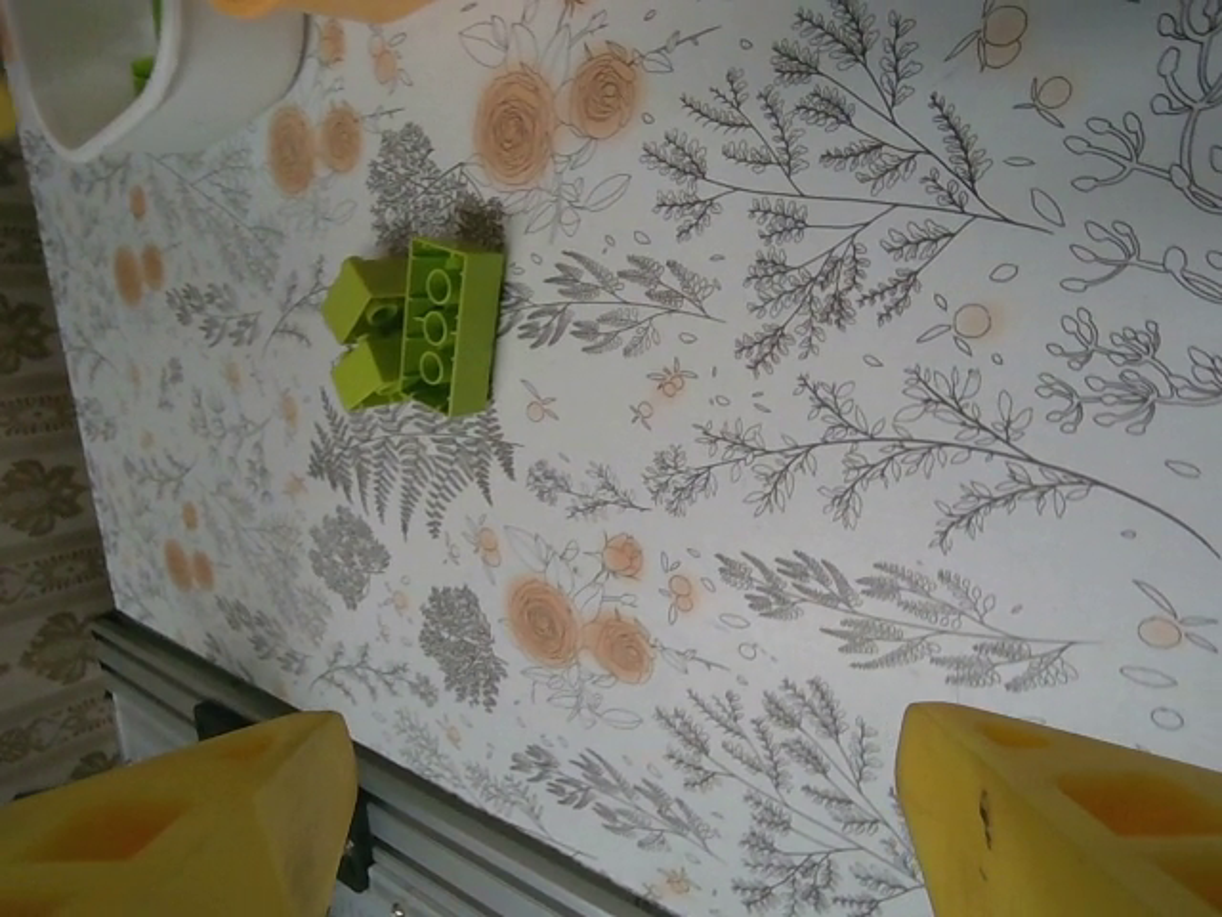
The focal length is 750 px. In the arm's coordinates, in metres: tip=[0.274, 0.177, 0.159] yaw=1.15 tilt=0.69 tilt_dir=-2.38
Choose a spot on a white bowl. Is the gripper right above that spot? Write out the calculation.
White bowl: at (222, 67)
Going straight down, the gripper lands at: (939, 498)
Offset right in the picture ≈ -0.280 m
Offset up in the picture ≈ 0.156 m
Picture right, in the arm's axes = (cos(yaw), sin(yaw)) = (cos(1.15), sin(1.15)) = (0.408, 0.913)
Picture up, in the arm's axes = (-sin(yaw), cos(yaw)) = (-0.913, 0.408)
Move = offset right * picture right + offset up * picture up = -0.280 * (0.408, 0.913) + 0.156 * (-0.913, 0.408) = (-0.257, -0.192) m
Goal = tip + move = (0.274, 0.177) + (-0.257, -0.192) = (0.017, -0.015) m
Length of the move = sqrt((-0.257)^2 + (-0.192)^2) = 0.321 m
Lined up (within 0.02 m)? 0.321 >= 0.02, so no
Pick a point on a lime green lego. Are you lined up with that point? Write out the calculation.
Lime green lego: at (413, 319)
Going straight down, the gripper lands at: (939, 498)
Offset right in the picture ≈ -0.195 m
Offset up in the picture ≈ 0.051 m
Picture right, in the arm's axes = (cos(yaw), sin(yaw)) = (cos(1.15), sin(1.15)) = (0.408, 0.913)
Picture up, in the arm's axes = (-sin(yaw), cos(yaw)) = (-0.913, 0.408)
Move = offset right * picture right + offset up * picture up = -0.195 * (0.408, 0.913) + 0.051 * (-0.913, 0.408) = (-0.126, -0.157) m
Goal = tip + move = (0.274, 0.177) + (-0.126, -0.157) = (0.148, 0.020) m
Length of the move = sqrt((-0.126)^2 + (-0.157)^2) = 0.201 m
Lined up (within 0.02 m)? 0.201 >= 0.02, so no
